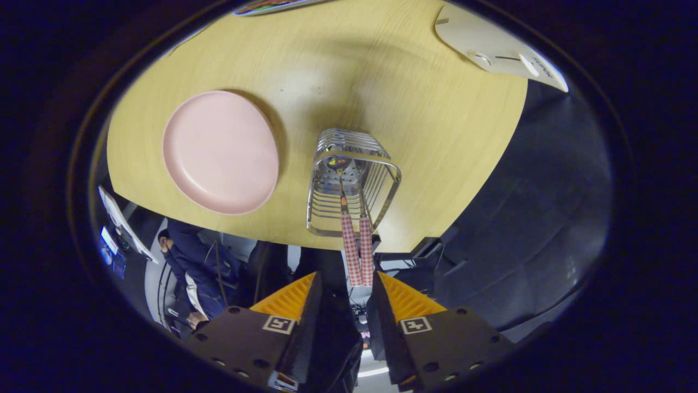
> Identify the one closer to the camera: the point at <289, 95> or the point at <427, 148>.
the point at <289, 95>
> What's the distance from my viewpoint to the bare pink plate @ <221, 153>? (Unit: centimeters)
19.7cm
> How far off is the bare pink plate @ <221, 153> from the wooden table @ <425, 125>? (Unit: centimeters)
30.8cm
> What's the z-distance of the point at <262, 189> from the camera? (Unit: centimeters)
23.8cm
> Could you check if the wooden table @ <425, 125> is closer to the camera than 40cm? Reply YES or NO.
YES
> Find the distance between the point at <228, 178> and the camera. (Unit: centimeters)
22.8cm
